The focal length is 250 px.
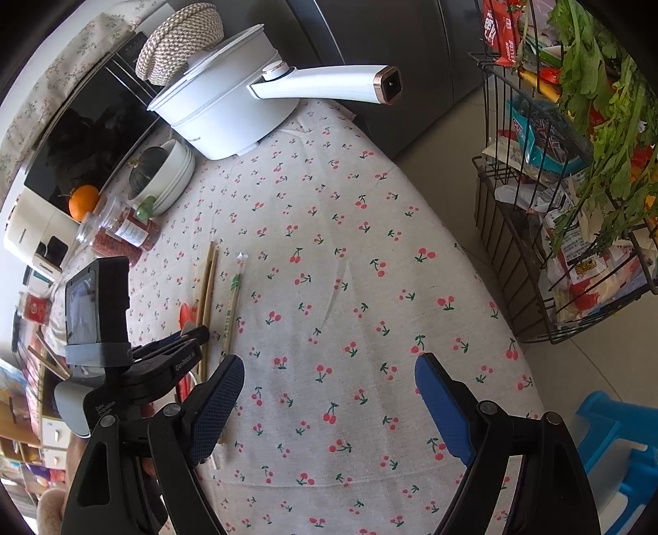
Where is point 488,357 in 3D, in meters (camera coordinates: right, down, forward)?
(0.116, 0.050, 0.156)

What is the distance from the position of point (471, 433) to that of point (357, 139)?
1.075ft

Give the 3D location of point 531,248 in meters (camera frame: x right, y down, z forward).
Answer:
(0.259, -0.053, 0.249)

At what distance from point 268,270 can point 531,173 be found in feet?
1.021

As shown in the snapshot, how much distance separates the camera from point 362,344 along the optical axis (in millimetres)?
198

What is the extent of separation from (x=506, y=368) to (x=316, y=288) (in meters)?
0.176

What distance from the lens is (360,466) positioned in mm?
160

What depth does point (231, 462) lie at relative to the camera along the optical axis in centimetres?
20.0

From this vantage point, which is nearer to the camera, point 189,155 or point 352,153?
point 352,153

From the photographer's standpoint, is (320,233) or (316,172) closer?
(320,233)

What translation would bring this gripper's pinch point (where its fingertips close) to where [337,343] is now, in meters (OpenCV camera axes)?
(0.004, 0.008, 0.078)

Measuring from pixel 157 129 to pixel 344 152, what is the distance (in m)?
0.545

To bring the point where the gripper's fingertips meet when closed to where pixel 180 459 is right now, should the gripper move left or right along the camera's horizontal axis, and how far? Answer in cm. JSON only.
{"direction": "left", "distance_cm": 4.3}

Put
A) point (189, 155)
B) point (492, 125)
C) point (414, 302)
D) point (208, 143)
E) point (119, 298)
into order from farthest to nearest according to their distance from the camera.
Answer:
1. point (492, 125)
2. point (189, 155)
3. point (208, 143)
4. point (414, 302)
5. point (119, 298)

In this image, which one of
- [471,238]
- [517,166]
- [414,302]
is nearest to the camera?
[414,302]

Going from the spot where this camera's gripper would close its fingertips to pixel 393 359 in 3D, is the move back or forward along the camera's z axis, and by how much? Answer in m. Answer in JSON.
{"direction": "forward", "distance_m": 0.055}

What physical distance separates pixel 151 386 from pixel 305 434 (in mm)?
127

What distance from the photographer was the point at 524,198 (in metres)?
0.223

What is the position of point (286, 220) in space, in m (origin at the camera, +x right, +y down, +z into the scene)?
(-0.051, -0.078, 0.279)

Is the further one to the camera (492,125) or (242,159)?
(492,125)

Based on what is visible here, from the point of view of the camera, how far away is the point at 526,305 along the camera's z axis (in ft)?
0.934

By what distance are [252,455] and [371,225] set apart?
25.0 cm

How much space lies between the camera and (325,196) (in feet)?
0.882

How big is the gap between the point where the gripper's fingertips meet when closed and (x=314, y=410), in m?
0.091

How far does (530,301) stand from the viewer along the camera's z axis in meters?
0.267

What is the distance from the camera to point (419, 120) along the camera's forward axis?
564 millimetres

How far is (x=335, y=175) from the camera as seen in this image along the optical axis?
275mm
